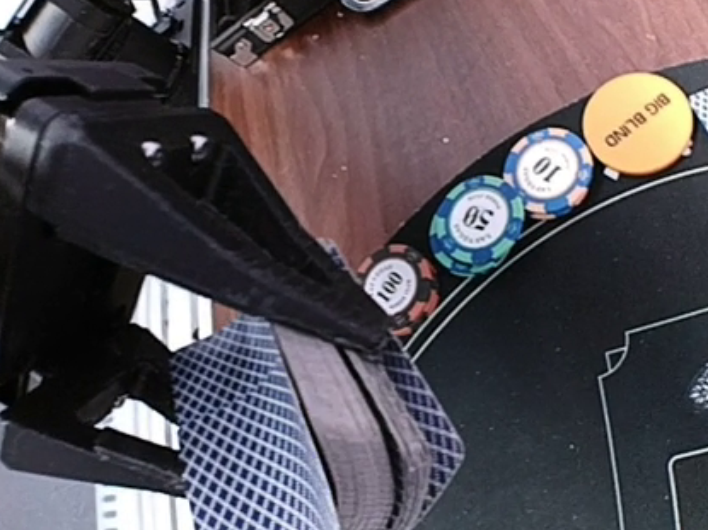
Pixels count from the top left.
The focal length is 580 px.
the spot at pixel 142,345 range from camera: 17.4cm
camera proximity the spot at pixel 57,510 vs the spot at pixel 147,121: the spot at pixel 147,121
depth at the spot at pixel 188,375: 14.5cm
distance camera to the spot at pixel 389,513: 10.4cm
straight-line distance the spot at pixel 147,121 to the spot at pixel 57,510: 38.0cm
